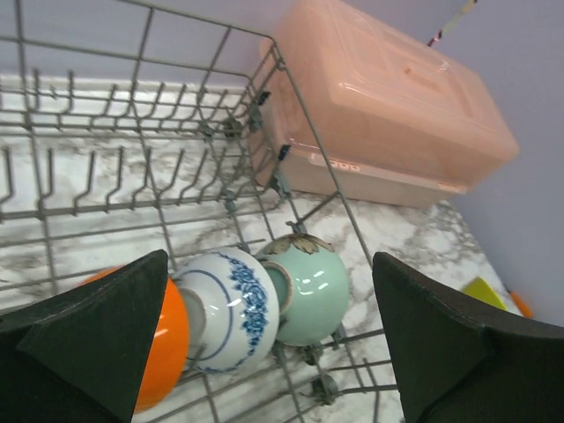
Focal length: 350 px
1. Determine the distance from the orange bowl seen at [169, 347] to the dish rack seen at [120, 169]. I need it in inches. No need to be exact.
10 inches
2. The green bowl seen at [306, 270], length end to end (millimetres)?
109 millimetres
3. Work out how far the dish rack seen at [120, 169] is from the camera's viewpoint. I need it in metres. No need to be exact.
0.40 metres
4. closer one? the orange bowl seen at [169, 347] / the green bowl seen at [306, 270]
the orange bowl
